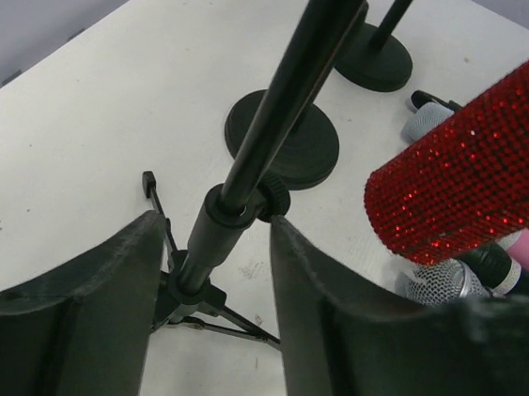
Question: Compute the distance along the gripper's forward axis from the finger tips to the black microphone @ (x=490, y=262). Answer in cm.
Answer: 7.0cm.

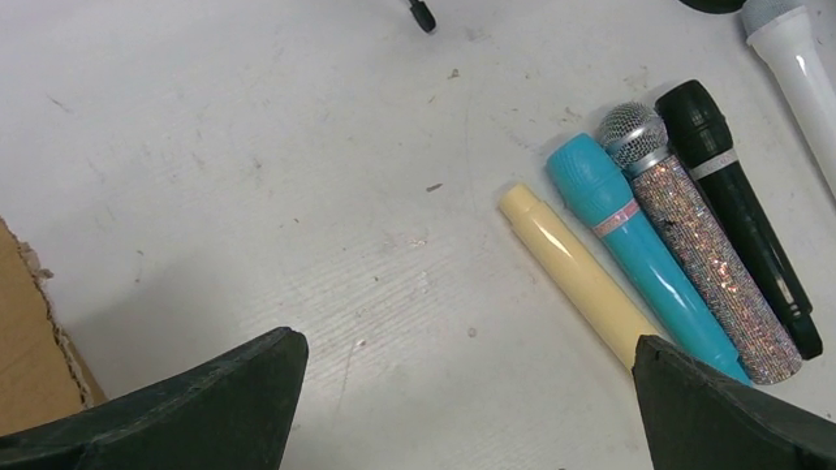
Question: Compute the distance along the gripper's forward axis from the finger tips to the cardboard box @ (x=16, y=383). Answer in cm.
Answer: 2.1cm.

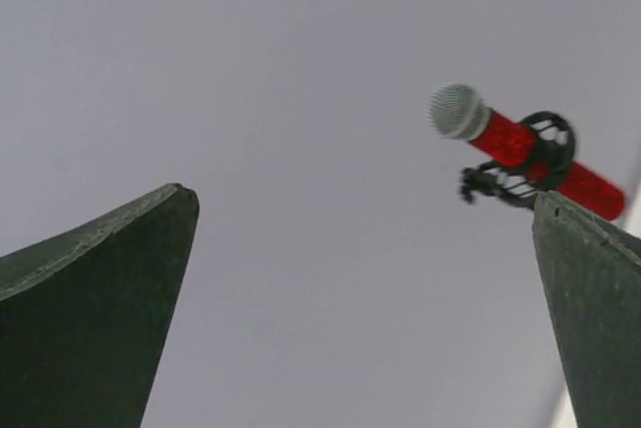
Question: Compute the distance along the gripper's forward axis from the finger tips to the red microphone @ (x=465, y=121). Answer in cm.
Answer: 24.4cm.

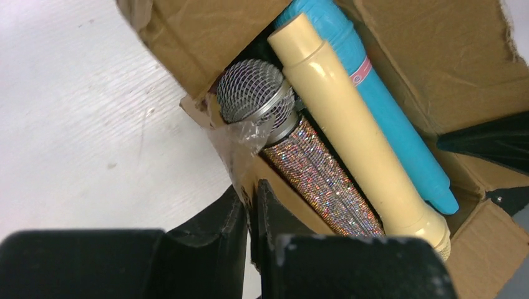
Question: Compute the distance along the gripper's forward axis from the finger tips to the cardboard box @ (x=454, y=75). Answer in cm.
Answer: 6.8cm.

